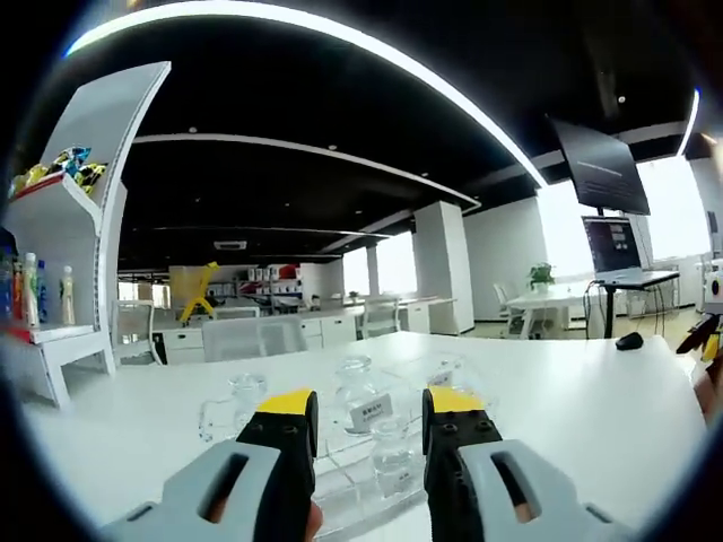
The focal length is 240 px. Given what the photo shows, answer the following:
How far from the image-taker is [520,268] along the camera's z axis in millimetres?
4214

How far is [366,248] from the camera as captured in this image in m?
5.896

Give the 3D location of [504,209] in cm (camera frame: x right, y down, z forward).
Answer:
(295.4, -141.9, 447.8)

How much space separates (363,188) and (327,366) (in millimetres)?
3555

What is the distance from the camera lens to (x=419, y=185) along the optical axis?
390.9cm

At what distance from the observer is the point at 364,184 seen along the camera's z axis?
3733 mm

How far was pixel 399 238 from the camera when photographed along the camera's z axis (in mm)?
5741

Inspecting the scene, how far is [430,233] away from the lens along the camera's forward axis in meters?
4.513

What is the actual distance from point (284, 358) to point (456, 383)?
717 mm

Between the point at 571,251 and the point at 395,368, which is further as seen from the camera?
the point at 571,251

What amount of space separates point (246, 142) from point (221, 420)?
278.2 centimetres

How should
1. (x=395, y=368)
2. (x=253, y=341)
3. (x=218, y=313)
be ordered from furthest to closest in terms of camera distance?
(x=218, y=313)
(x=253, y=341)
(x=395, y=368)

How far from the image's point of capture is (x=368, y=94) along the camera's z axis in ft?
6.300

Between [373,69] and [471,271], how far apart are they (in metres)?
4.684

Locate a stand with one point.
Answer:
(609, 311)

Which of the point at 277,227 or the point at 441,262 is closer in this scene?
the point at 441,262

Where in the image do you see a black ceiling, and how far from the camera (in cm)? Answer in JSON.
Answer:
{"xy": [339, 124], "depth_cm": 233.6}

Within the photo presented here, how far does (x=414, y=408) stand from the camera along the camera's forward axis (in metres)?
0.239

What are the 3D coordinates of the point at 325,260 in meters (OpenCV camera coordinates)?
(-1.053, -0.348, 5.781)
